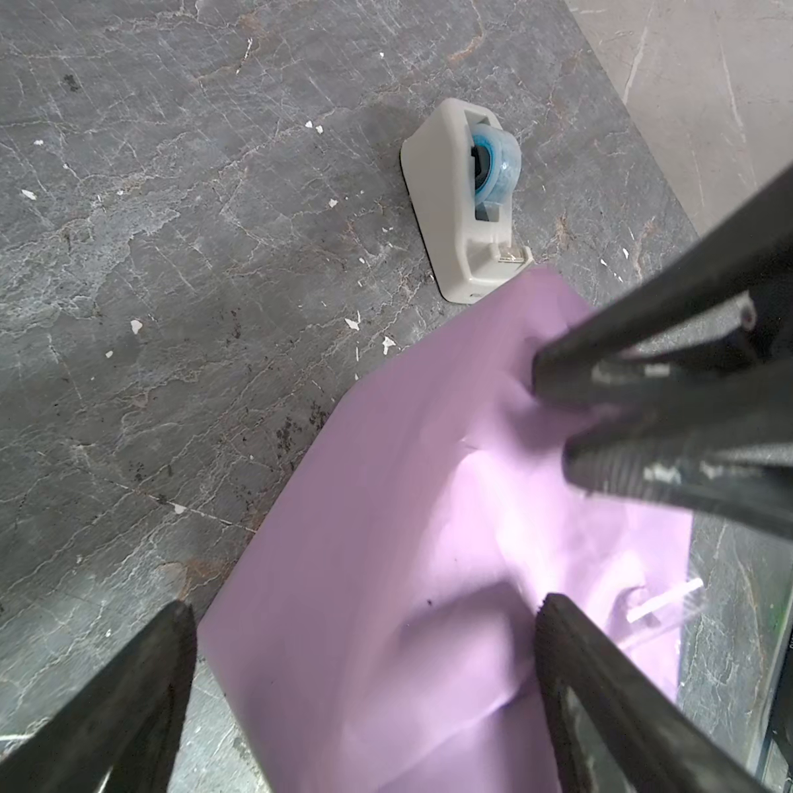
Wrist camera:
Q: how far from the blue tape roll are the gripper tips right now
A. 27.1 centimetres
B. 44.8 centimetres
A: A. 27.1 centimetres
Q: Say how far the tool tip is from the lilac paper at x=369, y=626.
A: 1.7 centimetres
